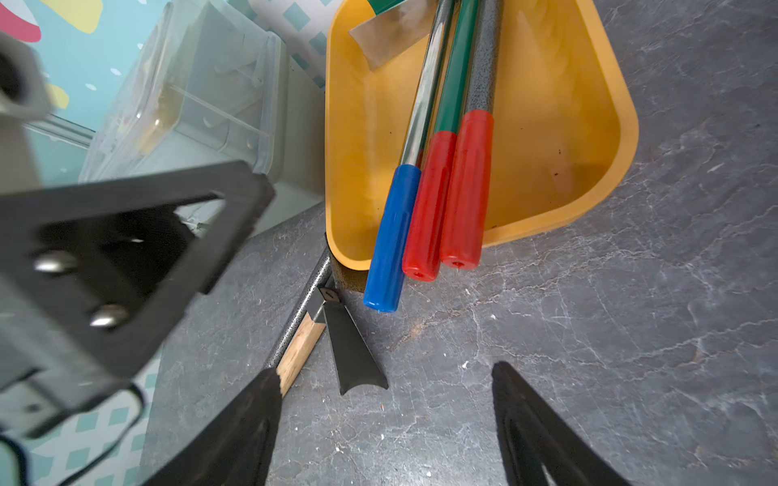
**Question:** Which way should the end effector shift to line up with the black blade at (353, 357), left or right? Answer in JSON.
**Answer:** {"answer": "left"}

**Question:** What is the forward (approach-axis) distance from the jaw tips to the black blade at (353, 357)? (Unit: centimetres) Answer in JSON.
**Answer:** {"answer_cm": 13.5}

